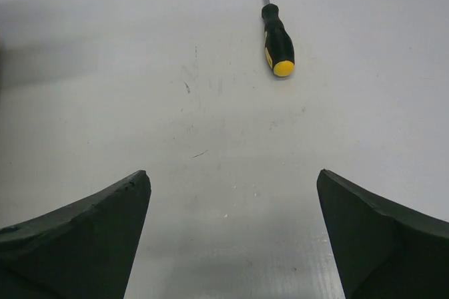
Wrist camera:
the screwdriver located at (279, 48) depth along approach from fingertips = 140 mm.
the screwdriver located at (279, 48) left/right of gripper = Right.
